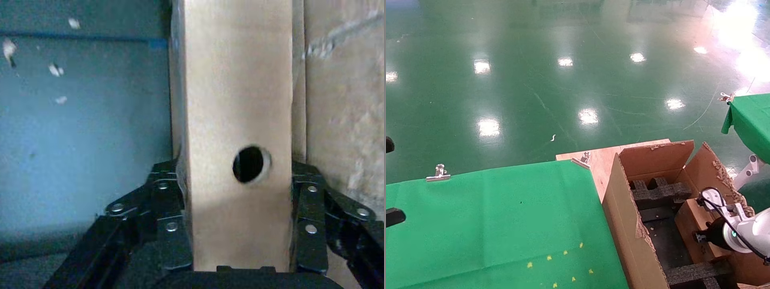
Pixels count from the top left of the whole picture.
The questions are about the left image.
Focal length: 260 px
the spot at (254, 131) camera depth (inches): 5
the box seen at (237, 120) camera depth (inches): 4
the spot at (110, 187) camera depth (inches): 9
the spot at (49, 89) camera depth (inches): 9
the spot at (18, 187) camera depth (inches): 9
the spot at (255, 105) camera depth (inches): 4
